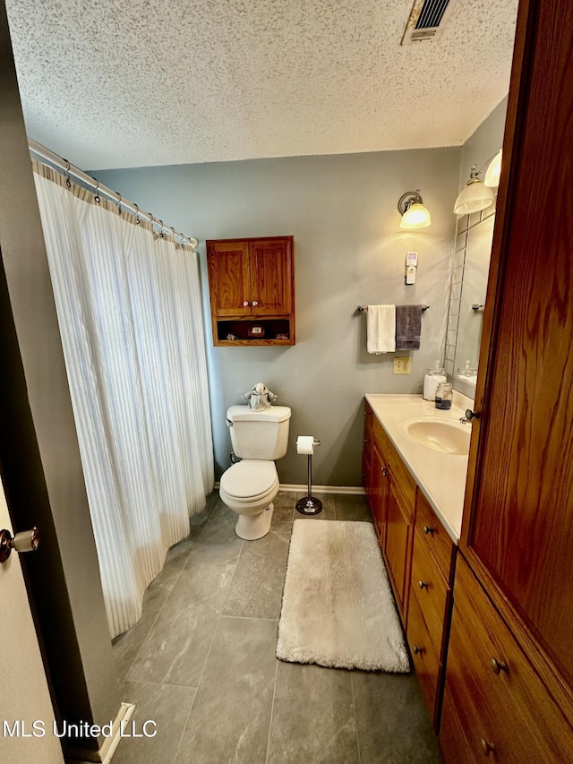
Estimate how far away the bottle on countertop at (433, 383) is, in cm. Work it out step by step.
Endpoints: (443, 368), (423, 398)
Physical size ≈ 24.8 cm
Apparent size = √((443 − 423)² + (398 − 368)²) = 36 px
Focal length ≈ 290 px
Distance from the camera = focal length × physical size / apparent size = 290 × 24.8 / 36 = 199.8 cm
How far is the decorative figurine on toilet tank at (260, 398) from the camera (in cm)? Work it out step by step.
Endpoints: (249, 408), (268, 389)
Physical size ≈ 20.0 cm
Apparent size = √((268 − 249)² + (408 − 389)²) = 27 px
Distance from the camera = focal length × physical size / apparent size = 290 × 20.0 / 27 = 214.8 cm
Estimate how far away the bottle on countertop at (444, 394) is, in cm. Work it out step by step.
Endpoints: (445, 382), (443, 410)
Physical size ≈ 17.3 cm
Apparent size = √((445 − 443)² + (410 − 382)²) = 28 px
Distance from the camera = focal length × physical size / apparent size = 290 × 17.3 / 28 = 179.2 cm
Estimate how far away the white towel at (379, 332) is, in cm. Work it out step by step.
Endpoints: (381, 305), (381, 354)
Physical size ≈ 34.7 cm
Apparent size = 354 − 305 = 49 px
Distance from the camera = focal length × physical size / apparent size = 290 × 34.7 / 49 = 205.4 cm
